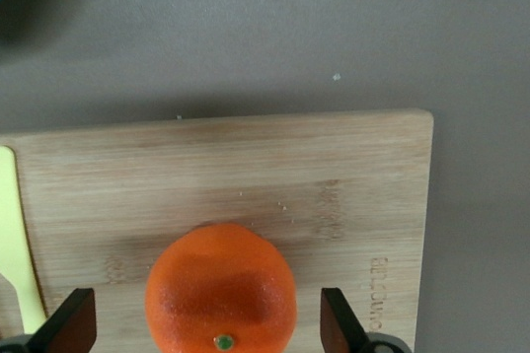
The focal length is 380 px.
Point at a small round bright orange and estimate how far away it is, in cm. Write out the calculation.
Pixel: (221, 303)
Opposite edges: (145, 302), (296, 302)
Size in pixels = 296 - 145 = 151 px
Real size ≈ 7.2 cm
Distance = focal length · real size / size in pixels = 380 · 7.2 / 151 = 18.1 cm
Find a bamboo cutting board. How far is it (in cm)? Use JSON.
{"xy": [348, 178], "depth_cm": 20.8}
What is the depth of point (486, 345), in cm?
25.6
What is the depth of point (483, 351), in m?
0.257
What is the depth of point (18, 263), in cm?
21.3
